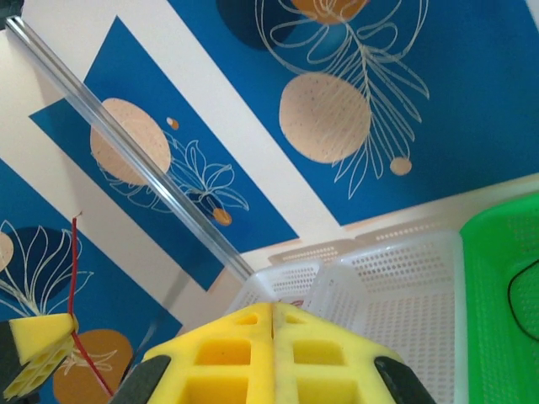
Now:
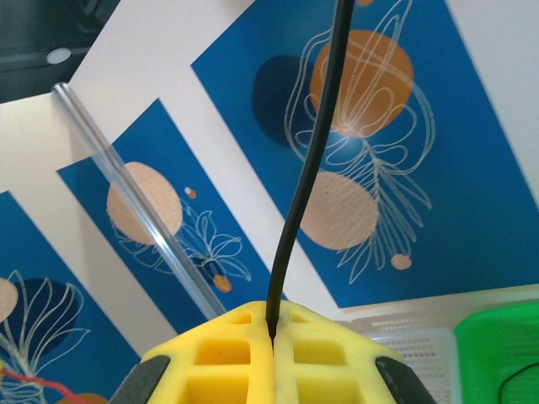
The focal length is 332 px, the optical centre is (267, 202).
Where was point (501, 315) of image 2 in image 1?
[512, 208]
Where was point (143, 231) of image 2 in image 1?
[134, 172]
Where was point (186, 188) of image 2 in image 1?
[168, 119]
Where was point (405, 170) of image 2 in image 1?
[397, 54]
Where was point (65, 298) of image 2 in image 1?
[62, 244]
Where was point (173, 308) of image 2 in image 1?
[177, 246]
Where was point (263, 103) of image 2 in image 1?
[228, 0]
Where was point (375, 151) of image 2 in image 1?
[360, 36]
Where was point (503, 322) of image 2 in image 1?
[513, 216]
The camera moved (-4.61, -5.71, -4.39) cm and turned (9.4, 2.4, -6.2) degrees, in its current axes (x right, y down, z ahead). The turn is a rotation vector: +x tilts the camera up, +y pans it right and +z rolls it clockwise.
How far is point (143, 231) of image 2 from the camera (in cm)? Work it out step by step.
In image 1: (134, 172)
Lens distortion: small
Without the rotation = (134, 172) rotated by (-9.4, -2.4, 6.2) degrees = (119, 211)
Shift in x = 119 − 143 = -24 px
Pixels from centre = 119 − 267 = -148 px
Depth = (focal length × move right − pixels from centre × move ahead) / shift = (332 × (-4.61) − (-148) × (-4.39)) / (-24) = (-1530.52 − 649.72) / (-24) = -2180.24 / (-24) = 90.8 cm
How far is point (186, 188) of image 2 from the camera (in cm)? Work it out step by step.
In image 1: (168, 119)
Lens distortion: small
Without the rotation = (168, 119) rotated by (-9.4, -2.4, 6.2) degrees = (162, 164)
Shift in x = 162 − 186 = -24 px
Pixels from centre = 162 − 267 = -105 px
Depth = (focal length × move right − pixels from centre × move ahead) / shift = (332 × (-4.61) − (-105) × (-4.39)) / (-24) = (-1530.52 − 460.95) / (-24) = -1991.47 / (-24) = 83.0 cm
